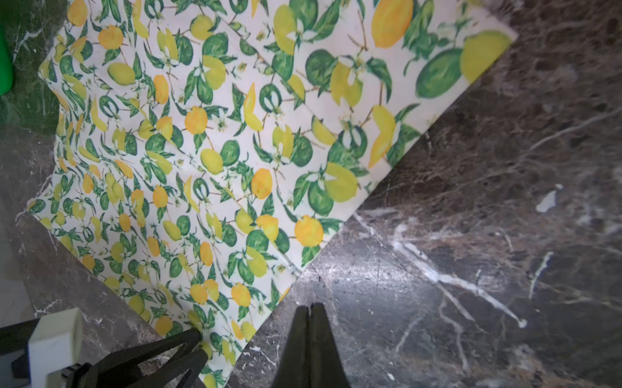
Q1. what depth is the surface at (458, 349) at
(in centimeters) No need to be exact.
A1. 14 cm

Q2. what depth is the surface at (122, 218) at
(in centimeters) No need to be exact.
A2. 26 cm

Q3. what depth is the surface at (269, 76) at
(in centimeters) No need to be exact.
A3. 15 cm

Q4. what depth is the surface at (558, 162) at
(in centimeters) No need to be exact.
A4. 11 cm

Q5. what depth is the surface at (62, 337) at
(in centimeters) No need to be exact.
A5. 15 cm

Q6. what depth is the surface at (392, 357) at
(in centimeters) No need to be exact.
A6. 16 cm

